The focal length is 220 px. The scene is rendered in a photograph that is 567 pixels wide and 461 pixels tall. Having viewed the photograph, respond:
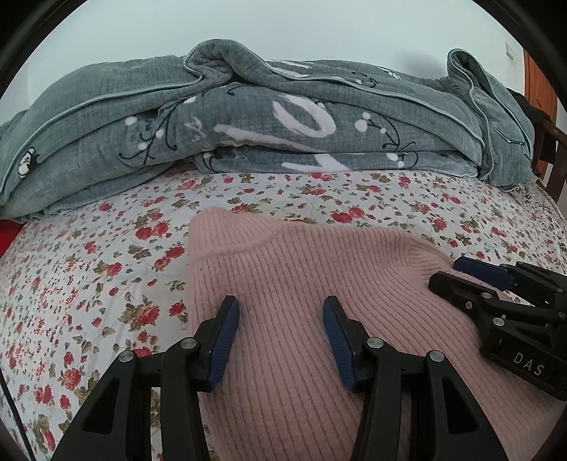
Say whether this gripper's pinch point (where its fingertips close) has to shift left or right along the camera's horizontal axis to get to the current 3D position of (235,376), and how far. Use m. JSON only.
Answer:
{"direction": "left", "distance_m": 0.021}

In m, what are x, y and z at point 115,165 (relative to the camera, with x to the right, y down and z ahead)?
(-0.261, -0.130, 0.256)

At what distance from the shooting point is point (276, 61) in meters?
0.346

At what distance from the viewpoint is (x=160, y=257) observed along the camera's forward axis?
0.622 ft

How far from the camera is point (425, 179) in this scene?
0.995 feet

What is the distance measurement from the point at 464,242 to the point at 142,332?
1.087ft

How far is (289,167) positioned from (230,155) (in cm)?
9.2

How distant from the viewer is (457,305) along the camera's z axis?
98mm

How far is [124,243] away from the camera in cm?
20.4

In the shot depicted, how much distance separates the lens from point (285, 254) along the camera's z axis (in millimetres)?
139

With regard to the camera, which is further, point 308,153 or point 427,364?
point 308,153

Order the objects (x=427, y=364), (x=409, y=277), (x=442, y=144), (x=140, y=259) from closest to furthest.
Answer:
(x=427, y=364) < (x=409, y=277) < (x=140, y=259) < (x=442, y=144)

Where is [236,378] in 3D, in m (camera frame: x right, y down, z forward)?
(-0.021, 0.062, 0.089)

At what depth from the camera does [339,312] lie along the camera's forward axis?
99 millimetres

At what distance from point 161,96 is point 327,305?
0.354 metres

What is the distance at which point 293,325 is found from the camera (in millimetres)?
112

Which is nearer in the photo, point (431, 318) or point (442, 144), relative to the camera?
point (431, 318)

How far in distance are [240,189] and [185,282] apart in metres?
0.156

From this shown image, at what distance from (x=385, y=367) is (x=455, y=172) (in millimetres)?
466

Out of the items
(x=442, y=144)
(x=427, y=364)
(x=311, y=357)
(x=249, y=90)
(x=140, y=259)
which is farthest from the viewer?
(x=442, y=144)

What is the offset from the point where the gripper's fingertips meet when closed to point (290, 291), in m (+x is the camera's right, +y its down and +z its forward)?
(0.006, -0.009, -0.005)

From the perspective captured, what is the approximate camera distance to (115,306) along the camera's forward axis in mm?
142

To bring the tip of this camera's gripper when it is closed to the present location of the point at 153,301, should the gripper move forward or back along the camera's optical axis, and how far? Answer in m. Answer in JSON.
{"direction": "forward", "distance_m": 0.020}

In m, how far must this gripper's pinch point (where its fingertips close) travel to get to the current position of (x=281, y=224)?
0.056

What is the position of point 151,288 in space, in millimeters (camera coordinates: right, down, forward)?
(-109, 35, 160)

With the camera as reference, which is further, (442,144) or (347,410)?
(442,144)

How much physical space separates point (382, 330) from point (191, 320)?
104 millimetres
